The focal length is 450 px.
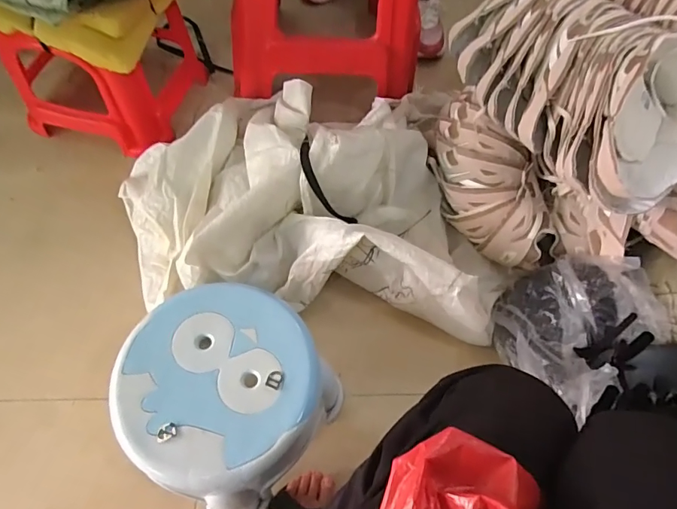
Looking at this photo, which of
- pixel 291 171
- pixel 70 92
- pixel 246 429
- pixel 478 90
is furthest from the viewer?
pixel 70 92

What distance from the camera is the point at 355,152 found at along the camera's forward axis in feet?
2.193

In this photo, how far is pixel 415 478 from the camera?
295 mm

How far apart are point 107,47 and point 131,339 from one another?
487 mm

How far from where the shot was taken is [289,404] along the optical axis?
505 millimetres

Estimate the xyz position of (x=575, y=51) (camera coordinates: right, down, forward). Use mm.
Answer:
(335, -287, 632)

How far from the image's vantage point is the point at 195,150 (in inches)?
31.16

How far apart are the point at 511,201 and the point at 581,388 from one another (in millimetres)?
314

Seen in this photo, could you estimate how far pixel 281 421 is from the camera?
0.494 meters

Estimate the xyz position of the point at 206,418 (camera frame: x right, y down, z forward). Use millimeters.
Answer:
(-145, 179, 489)

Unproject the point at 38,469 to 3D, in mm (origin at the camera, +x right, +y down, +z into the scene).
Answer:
(-430, 308, 640)

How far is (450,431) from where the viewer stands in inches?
12.30

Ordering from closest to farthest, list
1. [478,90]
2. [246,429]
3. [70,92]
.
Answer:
1. [246,429]
2. [478,90]
3. [70,92]

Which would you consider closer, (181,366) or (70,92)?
(181,366)

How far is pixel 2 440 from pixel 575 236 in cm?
95.5

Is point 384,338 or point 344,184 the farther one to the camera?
point 384,338

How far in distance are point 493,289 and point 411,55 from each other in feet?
1.679

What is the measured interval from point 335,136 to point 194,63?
504mm

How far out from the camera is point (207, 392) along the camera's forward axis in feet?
1.663

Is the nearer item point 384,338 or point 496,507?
point 496,507

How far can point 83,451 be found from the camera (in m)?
0.645

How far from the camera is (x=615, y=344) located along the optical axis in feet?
2.279

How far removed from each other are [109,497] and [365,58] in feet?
2.812
